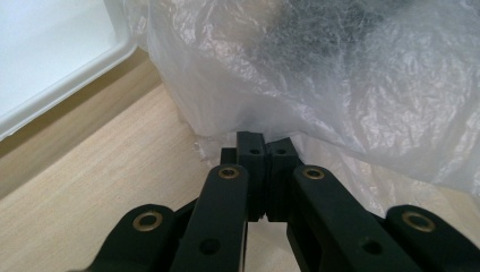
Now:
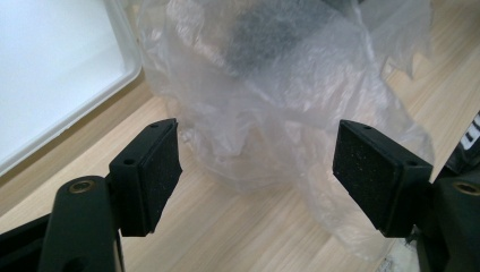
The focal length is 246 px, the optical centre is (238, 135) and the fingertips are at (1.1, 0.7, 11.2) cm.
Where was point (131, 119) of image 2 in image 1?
[122, 119]
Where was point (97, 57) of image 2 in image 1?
[77, 19]
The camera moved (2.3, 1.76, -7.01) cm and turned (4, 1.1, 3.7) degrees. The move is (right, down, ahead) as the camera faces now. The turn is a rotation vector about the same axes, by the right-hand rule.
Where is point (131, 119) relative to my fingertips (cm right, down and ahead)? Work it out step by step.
Match in image 1: (122, 119)
Lens distortion: small
Without the rotation = (122, 119) rotated by (-4, -1.1, -3.7) degrees = (116, 144)
Shift in y = 144 - 119 = 25 px
Pixels from centre = 144 - 135 = 9 px
Depth = (focal length * move down - pixels from centre * move ahead) / shift = (246 * 1.76 - 9 * (-7.01)) / 25 = (432.96 - (-63.09)) / 25 = 496.05 / 25 = 19.8 cm
Right of the camera = (x - centre x) * depth / focal length = (131 - 238) * 19.8 / 246 = -8.6 cm
Down from the camera = (y - centre y) * depth / focal length = (119 - 135) * 19.8 / 246 = -1.3 cm
From the fingertips = (right, down, depth) - fingertips = (-8.6, -1.3, 19.8) - (1.1, 0.7, 11.2) = (-9.7, -2.0, 8.6) cm
Between the fingers? no
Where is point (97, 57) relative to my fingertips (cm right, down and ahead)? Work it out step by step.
Match in image 1: (77, 19)
Lens distortion: small
Without the rotation = (77, 19) rotated by (-4, -1.1, -3.7) degrees = (68, 48)
Shift in x = 68 - 97 = -29 px
Pixels from centre = 68 - 238 = -170 px
Depth = (focal length * move right - pixels from centre * move ahead) / shift = (246 * 2.3 - (-170) * (-7.01)) / (-29) = (565.8 - 1191.7) / (-29) = -625.9 / (-29) = 21.6 cm
Right of the camera = (x - centre x) * depth / focal length = (97 - 238) * 21.6 / 246 = -12.4 cm
Down from the camera = (y - centre y) * depth / focal length = (57 - 135) * 21.6 / 246 = -6.8 cm
From the fingertips = (right, down, depth) - fingertips = (-12.4, -6.8, 21.6) - (1.1, 0.7, 11.2) = (-13.5, -7.5, 10.4) cm
Between the fingers? no
